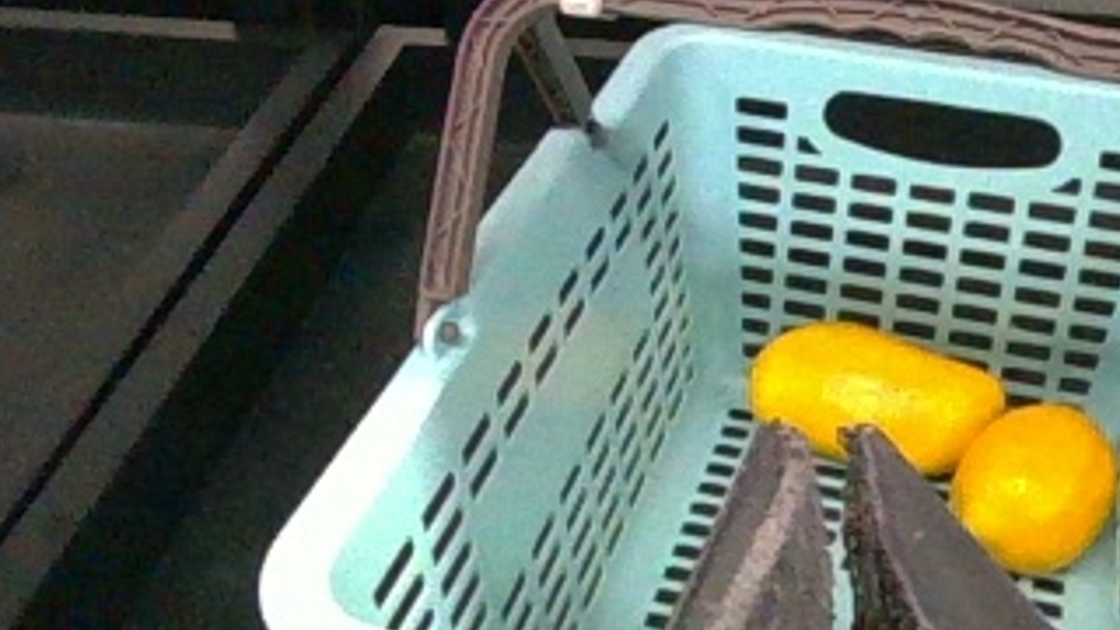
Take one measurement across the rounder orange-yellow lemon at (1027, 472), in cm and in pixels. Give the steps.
Real span: about 6.5 cm
Endpoints: (985, 430), (1096, 541)
Span in pixels = sqrt((1096 - 985)^2 + (541 - 430)^2) = 157 px
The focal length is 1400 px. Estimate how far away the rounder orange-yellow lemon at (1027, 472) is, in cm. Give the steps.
Distance = focal length * real span / span in pixels = 1400 * 6.5 / 157 = 58.0 cm
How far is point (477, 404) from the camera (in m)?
0.468
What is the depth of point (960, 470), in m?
0.617
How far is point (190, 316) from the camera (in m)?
0.674
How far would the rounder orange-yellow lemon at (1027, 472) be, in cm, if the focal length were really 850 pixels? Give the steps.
Distance = focal length * real span / span in pixels = 850 * 6.5 / 157 = 35.2 cm
